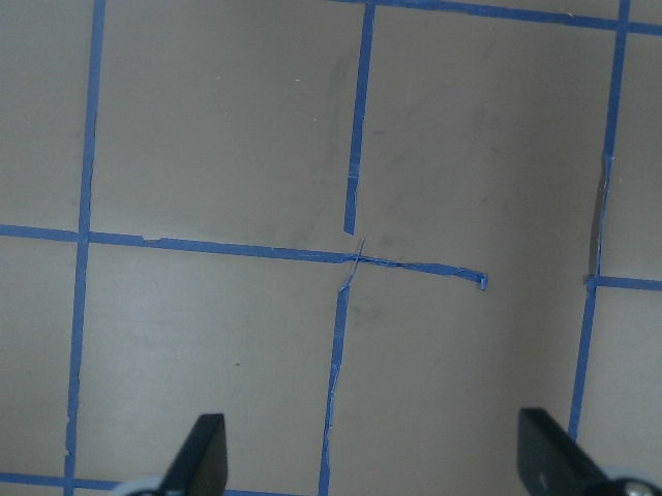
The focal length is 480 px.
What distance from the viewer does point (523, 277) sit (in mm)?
459

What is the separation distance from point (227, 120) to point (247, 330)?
0.196 m

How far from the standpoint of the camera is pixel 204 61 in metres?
0.436

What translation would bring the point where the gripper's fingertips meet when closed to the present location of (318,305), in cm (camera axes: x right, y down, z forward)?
(-2.6, -0.5, 29.5)

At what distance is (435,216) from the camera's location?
0.453 metres

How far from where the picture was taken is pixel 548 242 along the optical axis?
1.501 ft

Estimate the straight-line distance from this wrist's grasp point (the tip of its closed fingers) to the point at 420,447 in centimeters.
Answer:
34.4

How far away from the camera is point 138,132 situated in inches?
17.29

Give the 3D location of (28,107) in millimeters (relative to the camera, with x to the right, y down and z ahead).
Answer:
(-276, -129, 435)

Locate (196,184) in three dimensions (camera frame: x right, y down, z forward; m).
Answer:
(-0.126, -0.061, 0.444)

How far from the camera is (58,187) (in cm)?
44.1

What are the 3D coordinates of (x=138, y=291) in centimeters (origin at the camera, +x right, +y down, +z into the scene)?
(-18.2, 3.9, 44.9)

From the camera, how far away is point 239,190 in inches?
17.55

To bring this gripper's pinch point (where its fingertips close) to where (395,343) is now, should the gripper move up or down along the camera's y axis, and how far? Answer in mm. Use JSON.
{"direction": "down", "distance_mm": 32}

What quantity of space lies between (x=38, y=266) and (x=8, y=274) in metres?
0.029

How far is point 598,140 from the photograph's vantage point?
452 millimetres

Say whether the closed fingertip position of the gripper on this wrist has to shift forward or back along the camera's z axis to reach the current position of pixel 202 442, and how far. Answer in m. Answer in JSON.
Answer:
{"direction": "back", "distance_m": 0.034}

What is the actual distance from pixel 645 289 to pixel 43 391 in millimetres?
585

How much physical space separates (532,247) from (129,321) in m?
0.387

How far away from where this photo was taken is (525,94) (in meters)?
0.447

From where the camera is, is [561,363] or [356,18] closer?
[356,18]

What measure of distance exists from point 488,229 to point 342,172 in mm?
149

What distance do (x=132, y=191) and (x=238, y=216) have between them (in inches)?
3.91
